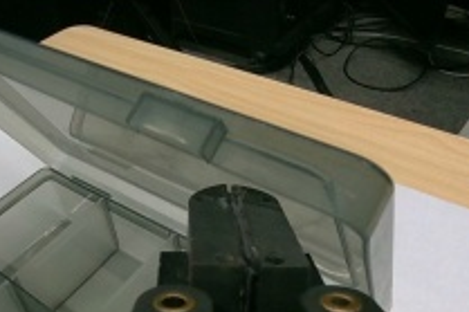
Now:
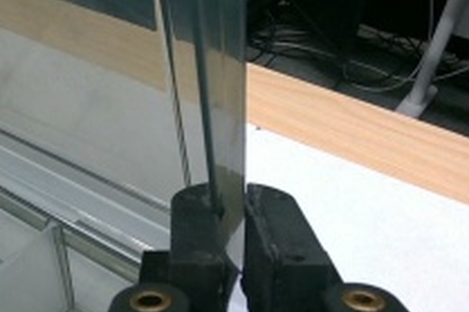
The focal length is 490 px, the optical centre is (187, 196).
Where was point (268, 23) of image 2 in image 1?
[346, 13]
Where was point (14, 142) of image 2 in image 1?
hidden
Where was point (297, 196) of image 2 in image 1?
[413, 237]
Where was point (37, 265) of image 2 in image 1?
hidden
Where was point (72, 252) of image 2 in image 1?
hidden
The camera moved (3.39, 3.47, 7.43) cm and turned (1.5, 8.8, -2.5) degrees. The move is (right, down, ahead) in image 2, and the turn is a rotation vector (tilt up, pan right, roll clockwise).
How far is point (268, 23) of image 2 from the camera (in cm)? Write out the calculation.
Match in image 1: (346, 13)
Lens distortion: small
Without the rotation = (346, 13) rotated by (-1.5, -8.8, 2.5) degrees = (272, 39)
Shift in y = 39 - 23 = 16 px
Pixels from centre = 39 - 196 = -157 px
Depth = (focal length * move down - pixels from centre * move ahead) / shift = (490 * 3.47 - (-157) * 7.43) / 16 = (1700.3 - (-1166.51)) / 16 = 2866.81 / 16 = 179.2 cm
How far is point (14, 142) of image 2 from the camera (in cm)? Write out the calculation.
Match in image 1: hidden, so can't triangulate
Depth by eye ≈ 15.5 cm
